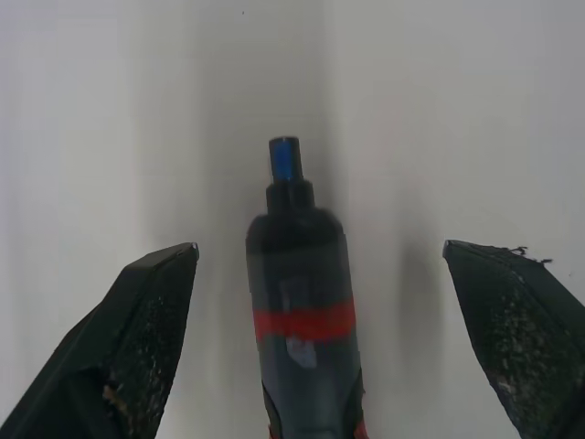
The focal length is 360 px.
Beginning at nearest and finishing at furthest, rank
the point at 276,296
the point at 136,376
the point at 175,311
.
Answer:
the point at 136,376 < the point at 175,311 < the point at 276,296

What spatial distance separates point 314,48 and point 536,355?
0.376 feet

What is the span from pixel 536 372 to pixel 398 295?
0.062 meters

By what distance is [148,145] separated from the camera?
136mm

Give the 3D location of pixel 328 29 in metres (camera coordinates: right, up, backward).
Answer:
(0.013, 0.069, -0.129)

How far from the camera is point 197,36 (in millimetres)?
133

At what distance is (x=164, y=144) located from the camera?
0.444ft

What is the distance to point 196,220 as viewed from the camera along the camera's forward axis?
0.437ft

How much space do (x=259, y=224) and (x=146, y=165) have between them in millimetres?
56

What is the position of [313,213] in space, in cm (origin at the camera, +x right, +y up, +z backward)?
(0.6, 0.2, -10.9)

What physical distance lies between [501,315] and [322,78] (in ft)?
0.316

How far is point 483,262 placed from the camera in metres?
0.081

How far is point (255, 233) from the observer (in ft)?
0.364

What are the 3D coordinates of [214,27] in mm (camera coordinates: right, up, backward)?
(-29, 72, -132)

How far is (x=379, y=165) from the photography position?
12.9cm

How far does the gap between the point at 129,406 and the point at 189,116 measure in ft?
0.335

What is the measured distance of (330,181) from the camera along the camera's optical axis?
0.429ft

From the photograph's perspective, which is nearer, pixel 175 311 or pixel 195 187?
pixel 175 311

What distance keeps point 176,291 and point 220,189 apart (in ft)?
0.182

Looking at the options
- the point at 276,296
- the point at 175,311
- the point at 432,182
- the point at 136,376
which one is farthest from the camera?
the point at 432,182

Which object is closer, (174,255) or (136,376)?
(136,376)

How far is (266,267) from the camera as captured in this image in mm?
106

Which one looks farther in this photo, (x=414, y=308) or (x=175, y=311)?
(x=414, y=308)
